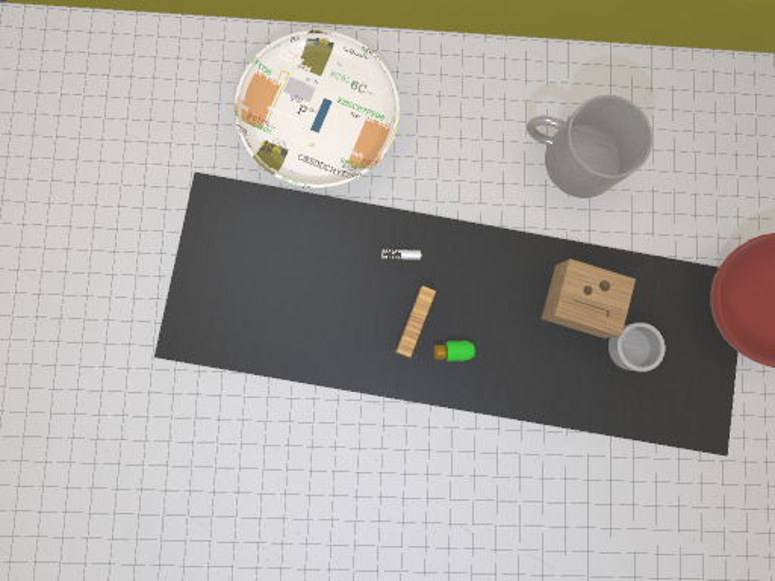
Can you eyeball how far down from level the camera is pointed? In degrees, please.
around 83°
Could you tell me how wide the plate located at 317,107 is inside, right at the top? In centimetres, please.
around 18 cm
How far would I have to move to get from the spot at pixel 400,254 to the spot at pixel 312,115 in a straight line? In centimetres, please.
around 19 cm
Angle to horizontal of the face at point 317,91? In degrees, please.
around 0°
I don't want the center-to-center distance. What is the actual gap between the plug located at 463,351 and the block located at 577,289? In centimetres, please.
around 9 cm
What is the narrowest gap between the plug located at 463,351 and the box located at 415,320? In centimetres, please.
around 2 cm
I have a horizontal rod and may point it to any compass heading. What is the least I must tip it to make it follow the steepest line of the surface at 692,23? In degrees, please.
around 90°
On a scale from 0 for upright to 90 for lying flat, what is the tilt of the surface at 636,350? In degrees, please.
around 90°
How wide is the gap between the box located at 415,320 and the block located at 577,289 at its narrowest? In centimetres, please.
around 13 cm
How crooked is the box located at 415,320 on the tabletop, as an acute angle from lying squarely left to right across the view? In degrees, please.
around 69°
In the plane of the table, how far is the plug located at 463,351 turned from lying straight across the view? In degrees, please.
around 3°
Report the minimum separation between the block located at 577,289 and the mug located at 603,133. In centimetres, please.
around 9 cm
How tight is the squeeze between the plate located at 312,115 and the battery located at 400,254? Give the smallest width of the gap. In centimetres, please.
around 8 cm
